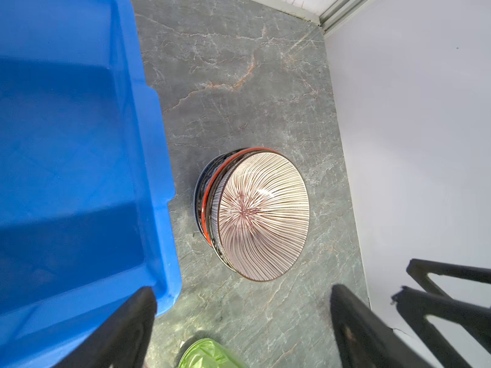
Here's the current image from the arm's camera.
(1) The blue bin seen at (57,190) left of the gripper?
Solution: Yes.
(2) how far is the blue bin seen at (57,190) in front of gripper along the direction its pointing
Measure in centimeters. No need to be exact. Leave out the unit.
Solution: 12
